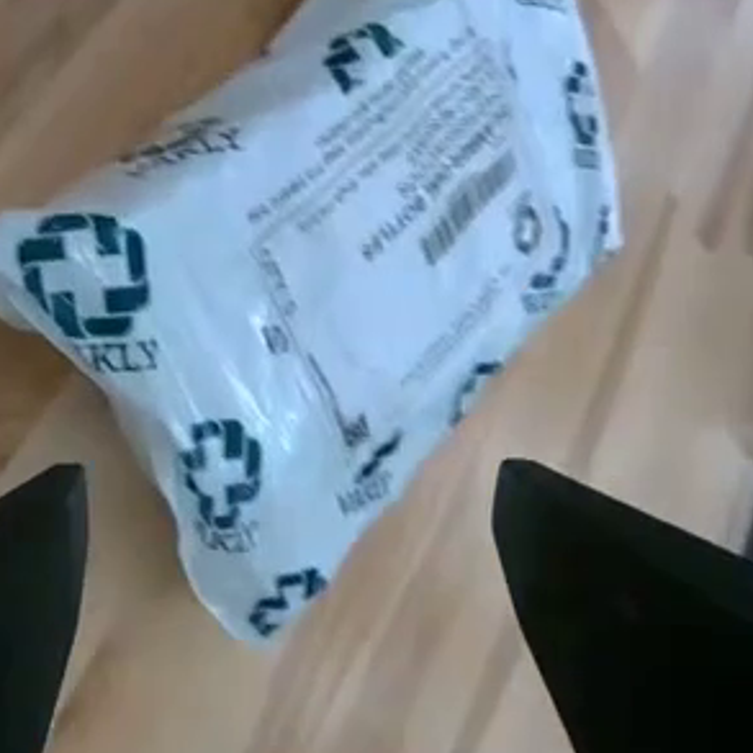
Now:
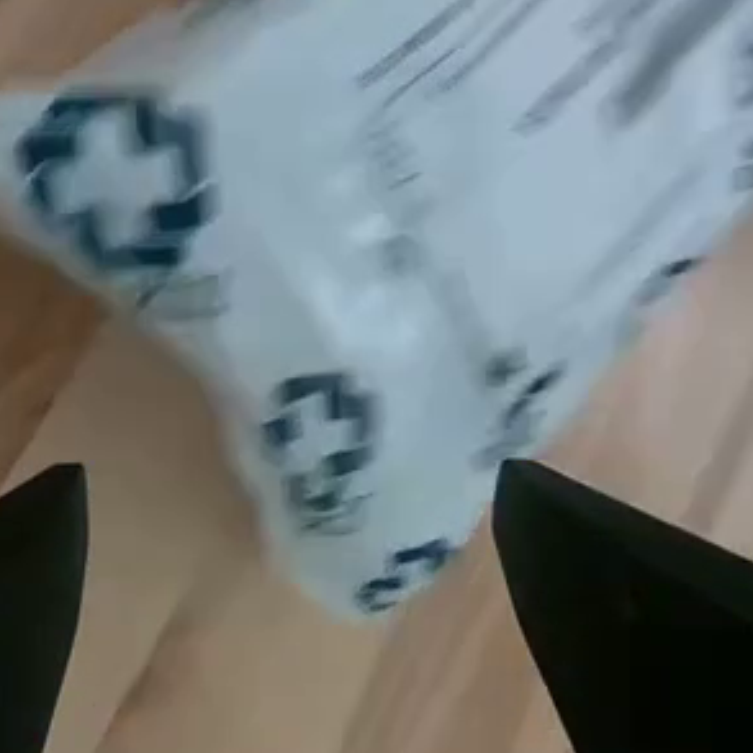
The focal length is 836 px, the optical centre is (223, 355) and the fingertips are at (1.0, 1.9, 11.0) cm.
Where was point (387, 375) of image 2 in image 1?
[269, 427]
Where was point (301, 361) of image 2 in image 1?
[208, 408]
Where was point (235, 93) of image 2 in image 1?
[166, 220]
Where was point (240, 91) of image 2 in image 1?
[170, 218]
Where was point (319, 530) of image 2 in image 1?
[223, 547]
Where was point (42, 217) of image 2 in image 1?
[34, 296]
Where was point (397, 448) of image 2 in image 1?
[276, 487]
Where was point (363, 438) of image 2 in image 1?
[253, 474]
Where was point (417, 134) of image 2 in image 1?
[292, 254]
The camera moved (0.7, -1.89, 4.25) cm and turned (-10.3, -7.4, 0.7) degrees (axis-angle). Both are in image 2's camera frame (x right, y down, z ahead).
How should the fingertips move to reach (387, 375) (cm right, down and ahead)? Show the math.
Match in image 1: (269, 427)
Lens distortion: small
Corrected for the turn = (269, 427) rotated by (10.3, 7.4, -0.7) degrees = (379, 275)
Shift in y = 275 - 375 = -100 px
Pixels from centre = 275 - 355 = -80 px
Depth = (focal length × move down - pixels from centre × move ahead) / shift = (836 × (-1.89) - (-80) × 4.25) / (-100) = (-1580.04 - (-340)) / (-100) = -1240.04 / (-100) = 12.4 cm
Right of the camera = (x - centre x) × depth / focal length = (387 - 223) × 12.4 / 836 = 2.4 cm
Down from the camera = (y - centre y) × depth / focal length = (375 - 355) × 12.4 / 836 = 0.3 cm
From the fingertips = (right, down, depth) - fingertips = (2.4, 0.3, 12.4) - (1.0, 1.9, 11.0) = (1.4, -1.6, 1.4) cm
Between the fingers? no
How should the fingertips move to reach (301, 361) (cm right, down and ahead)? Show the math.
Match in image 1: (208, 408)
Lens distortion: small
Corrected for the turn = (208, 408) rotated by (10.3, 7.4, -0.7) degrees = (317, 256)
Shift in y = 256 - 361 = -105 px
Pixels from centre = 256 - 355 = -99 px
Depth = (focal length × move down - pixels from centre × move ahead) / shift = (836 × (-1.89) - (-99) × 4.25) / (-105) = (-1580.04 - (-420.75)) / (-105) = -1159.29 / (-105) = 11.0 cm
Right of the camera = (x - centre x) × depth / focal length = (301 - 223) × 11.0 / 836 = 1.0 cm
Down from the camera = (y - centre y) × depth / focal length = (361 - 355) × 11.0 / 836 = 0.1 cm
From the fingertips = (right, down, depth) - fingertips = (1.0, 0.1, 11.0) - (1.0, 1.9, 11.0) = (0.0, -1.8, 0.0) cm
Between the fingers? maybe
